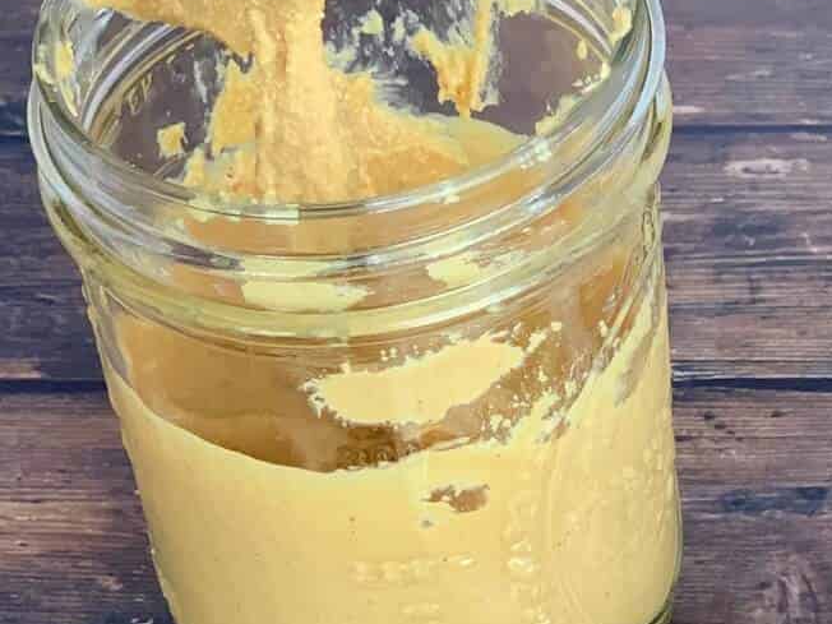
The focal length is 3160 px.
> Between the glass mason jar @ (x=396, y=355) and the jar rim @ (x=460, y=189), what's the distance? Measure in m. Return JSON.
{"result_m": 0.031}
